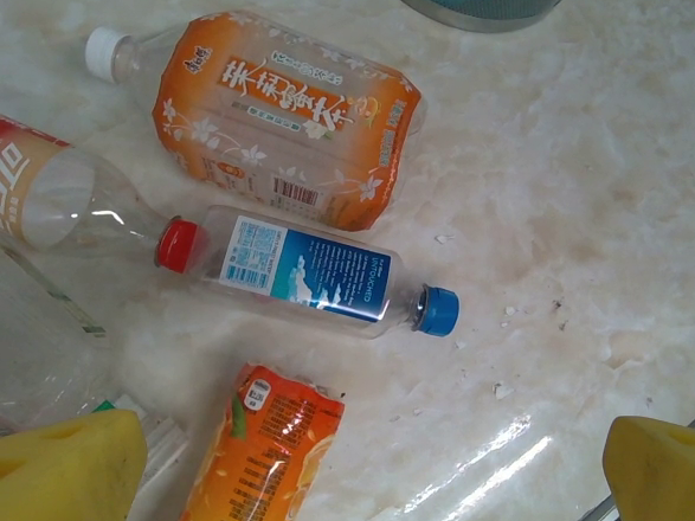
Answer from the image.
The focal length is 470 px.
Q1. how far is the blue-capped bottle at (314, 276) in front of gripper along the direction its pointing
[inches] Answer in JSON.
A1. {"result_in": 6.3}

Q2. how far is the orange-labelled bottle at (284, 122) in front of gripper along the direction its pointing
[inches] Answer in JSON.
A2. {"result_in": 7.7}

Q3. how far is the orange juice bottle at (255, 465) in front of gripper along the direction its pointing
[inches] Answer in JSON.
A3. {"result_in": 3.6}

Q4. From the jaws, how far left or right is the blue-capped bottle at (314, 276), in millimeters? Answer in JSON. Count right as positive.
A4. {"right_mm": -33}

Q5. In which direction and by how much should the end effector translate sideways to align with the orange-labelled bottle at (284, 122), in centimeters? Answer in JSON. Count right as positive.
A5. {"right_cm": -5.0}

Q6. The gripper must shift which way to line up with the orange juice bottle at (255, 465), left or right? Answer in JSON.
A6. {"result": "left"}

